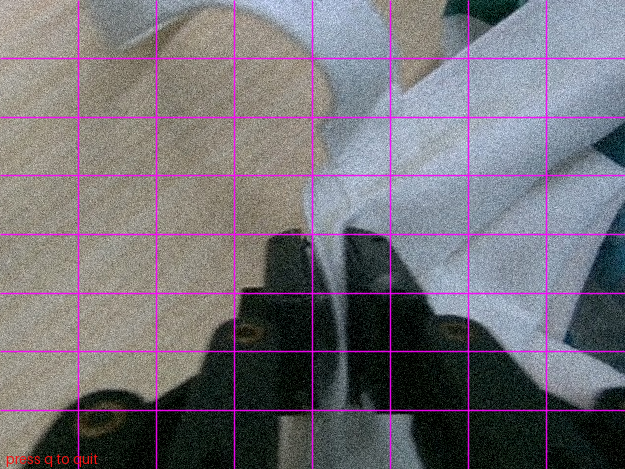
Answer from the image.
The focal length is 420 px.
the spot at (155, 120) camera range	14 cm
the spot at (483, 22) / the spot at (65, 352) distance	19 cm
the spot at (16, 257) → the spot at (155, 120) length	6 cm
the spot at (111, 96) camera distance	14 cm
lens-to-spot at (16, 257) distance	13 cm
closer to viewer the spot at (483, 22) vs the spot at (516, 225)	The spot at (516, 225)
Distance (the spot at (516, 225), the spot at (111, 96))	14 cm
